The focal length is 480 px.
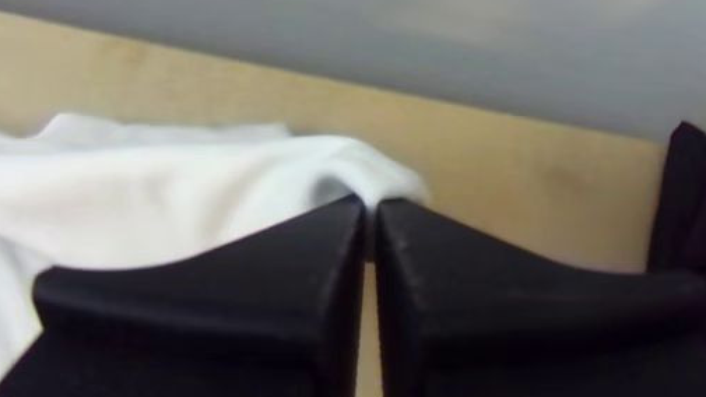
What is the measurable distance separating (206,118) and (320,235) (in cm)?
23.1

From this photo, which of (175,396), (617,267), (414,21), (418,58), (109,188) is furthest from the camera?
(418,58)

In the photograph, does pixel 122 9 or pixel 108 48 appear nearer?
pixel 108 48

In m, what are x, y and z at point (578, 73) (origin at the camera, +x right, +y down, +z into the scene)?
(0.217, -0.112, 0.414)

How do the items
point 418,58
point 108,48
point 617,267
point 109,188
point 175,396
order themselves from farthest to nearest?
point 418,58, point 108,48, point 617,267, point 109,188, point 175,396

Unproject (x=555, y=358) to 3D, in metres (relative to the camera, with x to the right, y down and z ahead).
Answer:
(0.019, 0.017, 0.043)

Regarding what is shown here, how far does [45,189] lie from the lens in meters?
0.226

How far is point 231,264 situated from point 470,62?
0.413m

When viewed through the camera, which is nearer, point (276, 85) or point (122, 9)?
point (276, 85)

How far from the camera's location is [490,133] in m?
0.296

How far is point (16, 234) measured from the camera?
0.774 ft

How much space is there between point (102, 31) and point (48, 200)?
0.360 m

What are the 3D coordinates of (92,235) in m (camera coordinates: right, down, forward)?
(-0.137, 0.027, 0.231)

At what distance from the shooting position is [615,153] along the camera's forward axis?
0.974 ft

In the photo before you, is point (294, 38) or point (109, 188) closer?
point (109, 188)

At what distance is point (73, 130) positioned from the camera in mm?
249

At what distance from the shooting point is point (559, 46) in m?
0.388

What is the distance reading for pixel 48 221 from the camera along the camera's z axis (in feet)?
0.761

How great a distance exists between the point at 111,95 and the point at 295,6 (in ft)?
0.654

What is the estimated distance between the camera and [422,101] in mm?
301

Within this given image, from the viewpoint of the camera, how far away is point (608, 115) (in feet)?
1.503

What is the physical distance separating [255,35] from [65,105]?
0.747ft

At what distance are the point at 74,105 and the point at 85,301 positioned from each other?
0.295 m
